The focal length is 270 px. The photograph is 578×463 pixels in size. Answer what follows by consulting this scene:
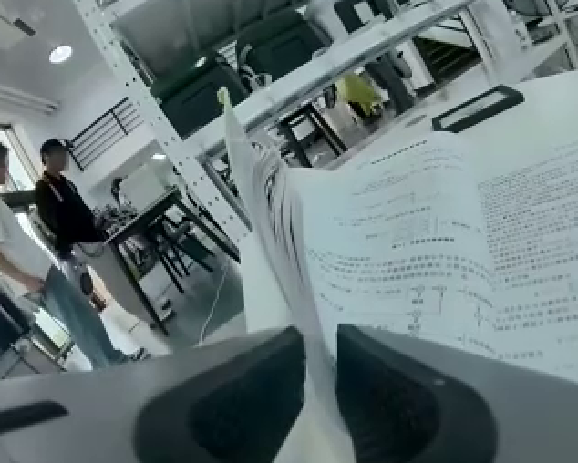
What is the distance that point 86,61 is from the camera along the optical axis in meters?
4.614

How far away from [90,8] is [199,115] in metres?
0.432

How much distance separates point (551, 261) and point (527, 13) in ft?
8.743

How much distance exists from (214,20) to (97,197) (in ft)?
19.961

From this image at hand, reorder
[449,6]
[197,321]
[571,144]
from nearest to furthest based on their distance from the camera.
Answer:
[571,144], [449,6], [197,321]

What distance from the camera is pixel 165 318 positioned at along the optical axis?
1.961 meters

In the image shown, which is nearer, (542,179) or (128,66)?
(542,179)

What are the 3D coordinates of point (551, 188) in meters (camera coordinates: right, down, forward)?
(0.201, -0.026, 0.154)

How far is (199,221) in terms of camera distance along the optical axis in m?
1.773

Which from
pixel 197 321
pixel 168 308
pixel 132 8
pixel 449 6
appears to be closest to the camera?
pixel 132 8

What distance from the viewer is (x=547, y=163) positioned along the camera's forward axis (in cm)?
17.5

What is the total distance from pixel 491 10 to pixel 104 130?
6843 millimetres

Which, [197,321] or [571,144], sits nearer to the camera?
[571,144]

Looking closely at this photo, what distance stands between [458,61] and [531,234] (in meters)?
4.688

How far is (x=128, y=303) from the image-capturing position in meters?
1.884

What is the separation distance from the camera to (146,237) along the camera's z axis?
223.4cm

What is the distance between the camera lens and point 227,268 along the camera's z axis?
85.52 inches

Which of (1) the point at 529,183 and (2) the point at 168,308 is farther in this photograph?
(2) the point at 168,308

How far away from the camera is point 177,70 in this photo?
757 mm

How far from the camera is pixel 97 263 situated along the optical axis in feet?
5.781

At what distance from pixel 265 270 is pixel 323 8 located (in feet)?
2.953

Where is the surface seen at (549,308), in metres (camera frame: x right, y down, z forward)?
(0.134, 0.047, 0.107)

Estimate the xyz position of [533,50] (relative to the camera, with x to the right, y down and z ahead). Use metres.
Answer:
(1.181, -0.850, 0.839)
